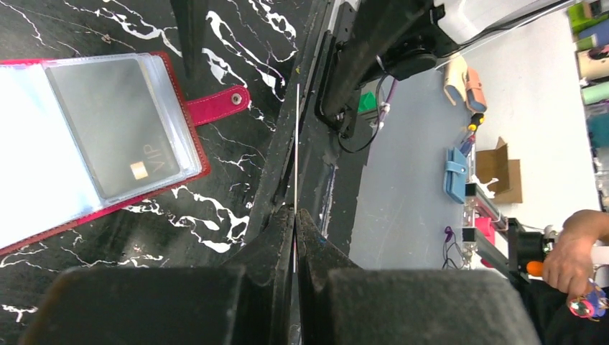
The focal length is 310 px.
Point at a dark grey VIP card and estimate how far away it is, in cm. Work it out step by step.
Pixel: (100, 89)
Edge pixels: (90, 63), (142, 186)
Size in the image = sqrt((142 - 90)**2 + (186 - 63)**2) = 134 px
Actual size ~ 8.5 cm
Depth = focal length * actual size / size in the image = 310 * 8.5 / 134 = 19.7 cm
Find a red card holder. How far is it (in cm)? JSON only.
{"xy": [210, 108], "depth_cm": 26.6}
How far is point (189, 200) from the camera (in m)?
0.252
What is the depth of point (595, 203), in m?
1.841
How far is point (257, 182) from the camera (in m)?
0.304
